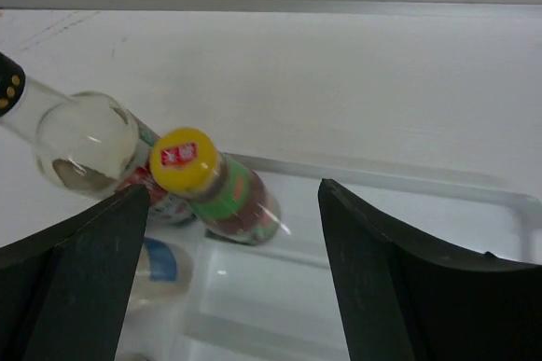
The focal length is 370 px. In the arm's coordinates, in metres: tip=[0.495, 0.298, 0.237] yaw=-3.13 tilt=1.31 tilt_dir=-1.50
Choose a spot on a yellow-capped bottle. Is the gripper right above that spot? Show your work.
Yellow-capped bottle: pixel (228, 195)
Going straight down, the gripper lands at: (291, 255)
Offset right in the image ≈ -0.018 m
Offset up in the image ≈ 0.014 m
Image right, in the arm's axes = (cos(yaw), sin(yaw)) = (cos(-3.13), sin(-3.13)) = (-1.000, -0.012)
Image up, in the arm's axes = (-sin(yaw), cos(yaw)) = (0.012, -1.000)
Move = offset right * image right + offset up * image up = -0.018 * (-1.000, -0.012) + 0.014 * (0.012, -1.000) = (0.018, -0.014) m
Target = tip + move = (0.495, 0.298) + (0.018, -0.014) = (0.513, 0.284) m
Distance to move = sqrt(0.018^2 + (-0.014)^2) = 0.023 m
Lined up (within 0.02 m)? 0.023 >= 0.02, so no
